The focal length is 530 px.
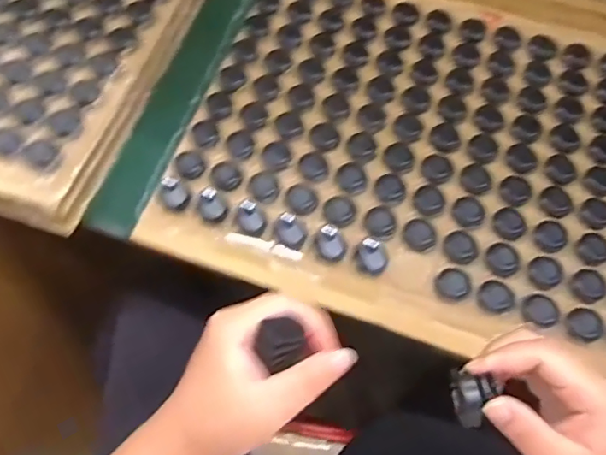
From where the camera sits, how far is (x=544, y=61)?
56.8cm

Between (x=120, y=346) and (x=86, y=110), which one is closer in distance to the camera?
(x=86, y=110)

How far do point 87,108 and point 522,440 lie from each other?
1.438 ft

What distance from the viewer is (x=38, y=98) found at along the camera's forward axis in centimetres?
49.6

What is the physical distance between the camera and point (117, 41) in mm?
530

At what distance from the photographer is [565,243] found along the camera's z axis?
0.483 metres

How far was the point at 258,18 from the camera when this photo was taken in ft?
1.921

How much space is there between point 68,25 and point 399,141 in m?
0.354

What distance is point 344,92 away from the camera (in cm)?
54.7

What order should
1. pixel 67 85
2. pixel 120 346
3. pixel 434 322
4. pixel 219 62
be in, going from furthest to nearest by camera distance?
pixel 120 346
pixel 219 62
pixel 67 85
pixel 434 322

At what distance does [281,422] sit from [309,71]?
15.22 inches

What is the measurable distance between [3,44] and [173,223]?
0.255 m

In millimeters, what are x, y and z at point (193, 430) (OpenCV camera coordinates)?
(-58, 108, 284)

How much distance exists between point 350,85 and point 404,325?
0.822 feet

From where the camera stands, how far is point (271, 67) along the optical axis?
21.98 inches

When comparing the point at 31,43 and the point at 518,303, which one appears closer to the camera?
the point at 518,303

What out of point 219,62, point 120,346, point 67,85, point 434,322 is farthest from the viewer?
point 120,346

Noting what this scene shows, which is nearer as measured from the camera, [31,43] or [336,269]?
[336,269]

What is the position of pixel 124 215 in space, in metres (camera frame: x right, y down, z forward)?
(-0.172, -0.011, 0.511)

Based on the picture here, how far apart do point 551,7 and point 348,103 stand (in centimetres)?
24.7

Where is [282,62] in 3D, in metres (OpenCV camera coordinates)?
(-0.022, -0.174, 0.561)

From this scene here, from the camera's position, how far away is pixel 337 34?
576mm

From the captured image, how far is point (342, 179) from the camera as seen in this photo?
50.8 centimetres
